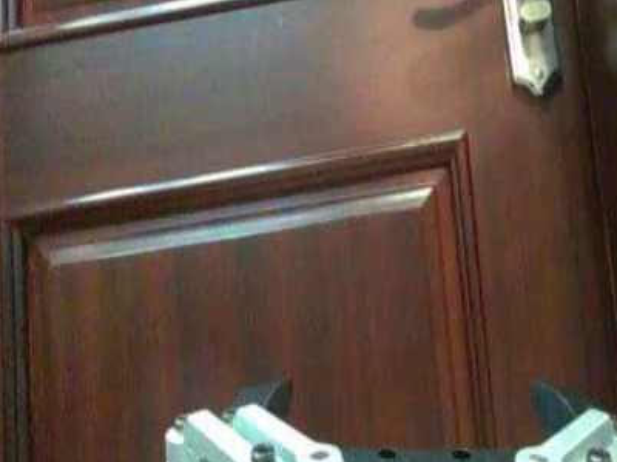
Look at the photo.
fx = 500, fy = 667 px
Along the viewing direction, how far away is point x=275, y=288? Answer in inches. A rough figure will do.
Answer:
19 inches
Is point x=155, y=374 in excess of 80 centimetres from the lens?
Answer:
No
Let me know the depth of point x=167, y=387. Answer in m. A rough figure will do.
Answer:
0.49 metres
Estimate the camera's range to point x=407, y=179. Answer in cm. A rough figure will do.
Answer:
46 centimetres
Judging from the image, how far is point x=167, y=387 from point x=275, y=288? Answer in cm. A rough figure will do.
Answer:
12 centimetres
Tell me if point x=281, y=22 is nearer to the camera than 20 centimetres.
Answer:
No
